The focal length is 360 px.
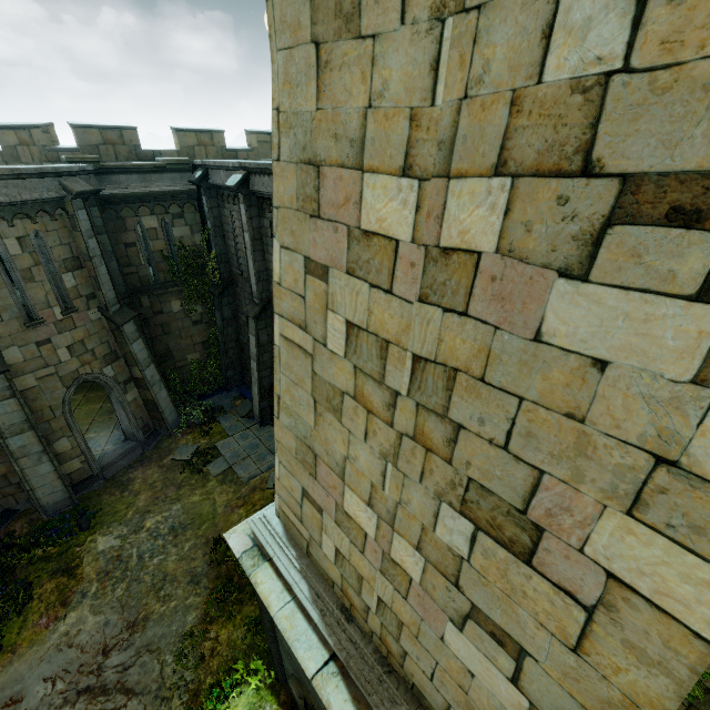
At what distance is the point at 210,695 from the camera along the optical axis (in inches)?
303

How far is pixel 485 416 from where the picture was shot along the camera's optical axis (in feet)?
7.16

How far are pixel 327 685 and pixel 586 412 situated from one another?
4.53 m

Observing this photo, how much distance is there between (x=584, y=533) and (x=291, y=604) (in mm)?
4394

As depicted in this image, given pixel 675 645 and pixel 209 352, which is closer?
pixel 675 645

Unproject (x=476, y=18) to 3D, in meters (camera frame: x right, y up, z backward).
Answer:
(0.56, 1.56, -1.65)

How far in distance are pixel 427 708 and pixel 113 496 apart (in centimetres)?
1342

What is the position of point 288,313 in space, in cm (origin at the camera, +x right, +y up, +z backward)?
(-68, 43, -366)

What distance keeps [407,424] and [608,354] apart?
1454 millimetres

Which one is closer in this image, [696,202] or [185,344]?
[696,202]

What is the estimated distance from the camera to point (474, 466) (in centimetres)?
235

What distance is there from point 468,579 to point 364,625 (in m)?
2.31

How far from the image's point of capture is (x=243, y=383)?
18.4 meters

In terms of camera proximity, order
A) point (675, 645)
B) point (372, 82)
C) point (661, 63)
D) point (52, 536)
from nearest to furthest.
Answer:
point (661, 63) → point (675, 645) → point (372, 82) → point (52, 536)

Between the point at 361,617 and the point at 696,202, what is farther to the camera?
the point at 361,617

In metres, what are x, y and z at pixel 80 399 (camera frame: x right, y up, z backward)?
(-13.78, -2.25, -17.81)

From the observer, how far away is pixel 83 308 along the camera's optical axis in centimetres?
1220

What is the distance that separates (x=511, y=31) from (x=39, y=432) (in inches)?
587

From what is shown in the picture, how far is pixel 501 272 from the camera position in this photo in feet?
6.13

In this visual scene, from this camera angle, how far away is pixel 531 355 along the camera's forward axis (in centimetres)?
186

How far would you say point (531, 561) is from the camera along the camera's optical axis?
2.20 m

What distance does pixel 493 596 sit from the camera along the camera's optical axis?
8.29 feet

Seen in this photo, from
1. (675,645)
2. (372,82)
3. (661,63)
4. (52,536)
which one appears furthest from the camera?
(52,536)
